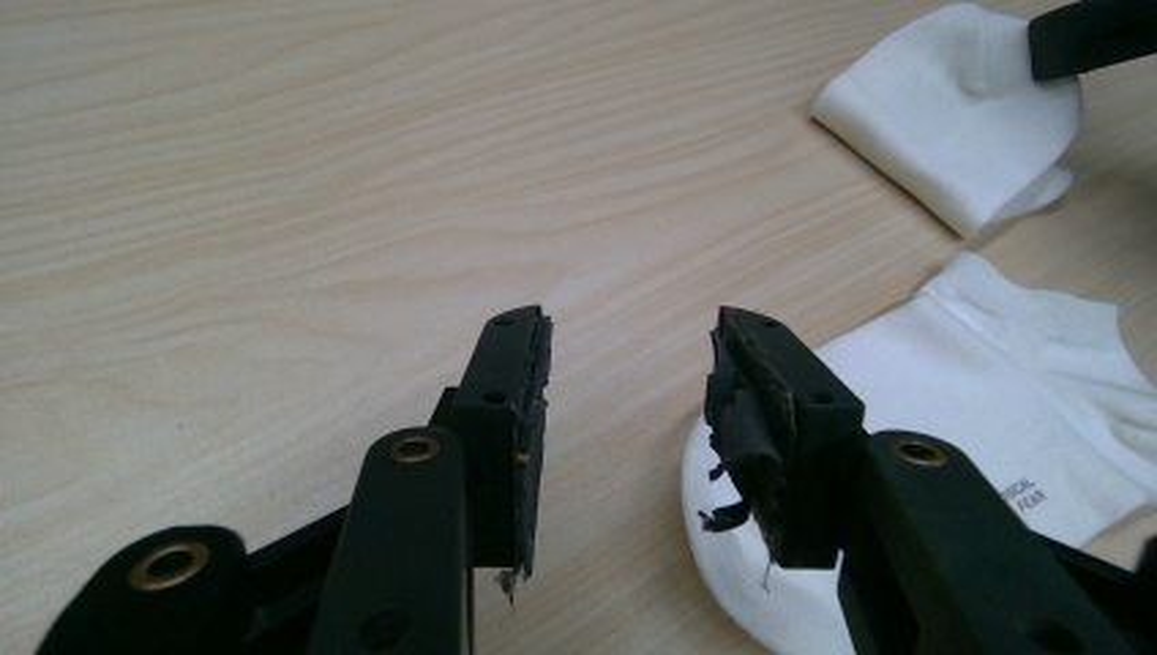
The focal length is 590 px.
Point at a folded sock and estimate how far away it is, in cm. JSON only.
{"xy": [959, 115], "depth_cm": 23.9}
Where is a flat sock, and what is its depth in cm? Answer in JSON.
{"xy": [1013, 410], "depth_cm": 18.2}
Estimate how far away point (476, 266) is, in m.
0.175
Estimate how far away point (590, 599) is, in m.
0.130
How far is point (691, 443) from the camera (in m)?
0.147
